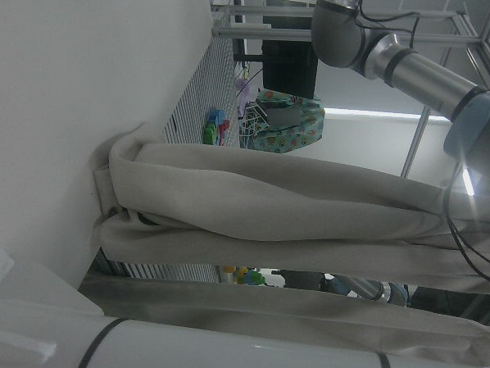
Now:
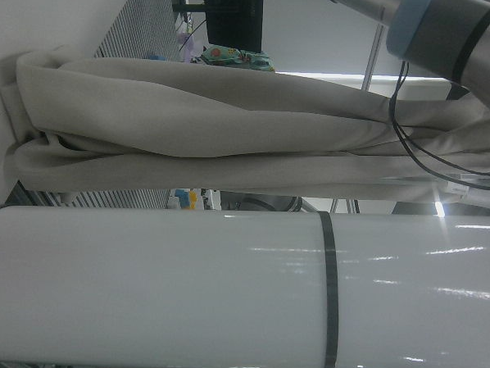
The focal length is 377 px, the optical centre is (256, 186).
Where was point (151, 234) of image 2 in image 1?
out of view
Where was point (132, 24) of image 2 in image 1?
[199, 87]
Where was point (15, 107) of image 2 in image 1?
[105, 187]
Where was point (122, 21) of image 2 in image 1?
[191, 87]
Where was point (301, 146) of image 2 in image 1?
[355, 234]
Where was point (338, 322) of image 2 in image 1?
out of view
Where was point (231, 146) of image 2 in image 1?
[290, 232]
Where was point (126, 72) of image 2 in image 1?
[200, 158]
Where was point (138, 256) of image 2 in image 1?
out of view
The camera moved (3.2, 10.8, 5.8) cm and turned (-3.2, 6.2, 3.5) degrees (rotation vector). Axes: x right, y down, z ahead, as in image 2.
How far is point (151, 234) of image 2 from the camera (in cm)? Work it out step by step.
In image 1: out of view, so can't triangulate
Depth by eye ≈ 27.5 cm
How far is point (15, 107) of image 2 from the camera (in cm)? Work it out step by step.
In image 1: (105, 187)
Lens distortion: small
With the camera's turn undone = (105, 187) rotated by (3.2, -6.2, -3.5) degrees = (55, 176)
Parallax in y = 176 - 107 = 69 px
Pixels from centre = 176 - 186 = -10 px
Depth = (focal length · move down - pixels from centre · move ahead) / parallax = (377 · 10.8 - (-10) · 5.8) / 69 = (4071.6 - (-58)) / 69 = 4129.6 / 69 = 59.8 cm
